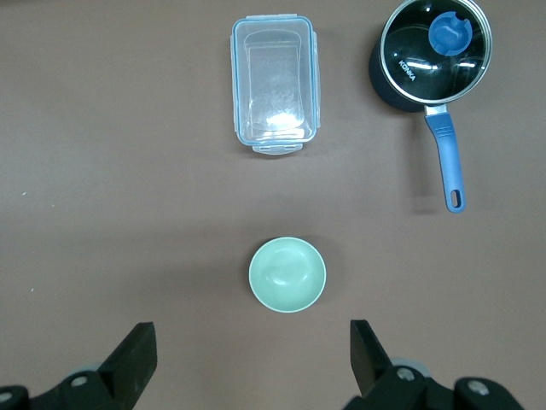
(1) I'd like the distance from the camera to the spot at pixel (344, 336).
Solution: 62.5 centimeters
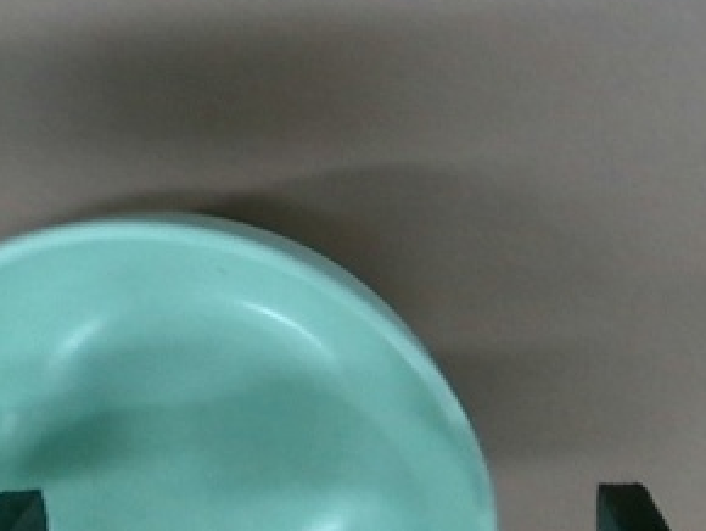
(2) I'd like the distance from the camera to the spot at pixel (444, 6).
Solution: 19.8 centimeters
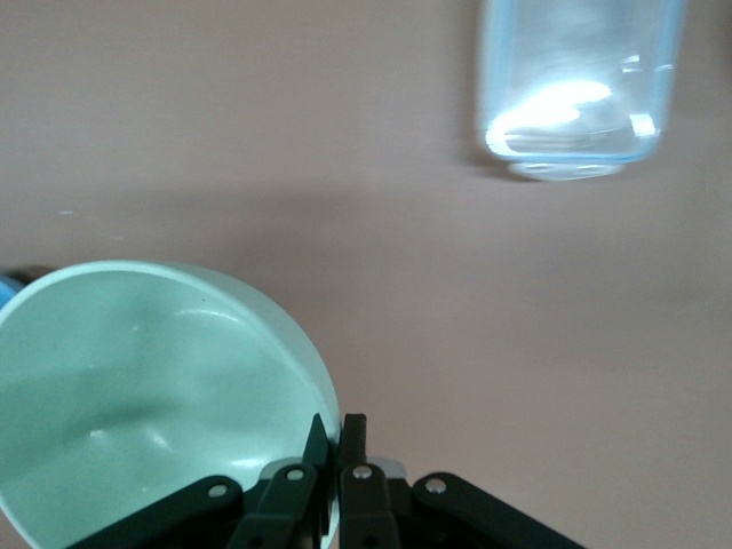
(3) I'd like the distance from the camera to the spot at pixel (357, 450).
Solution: 13.2 centimeters
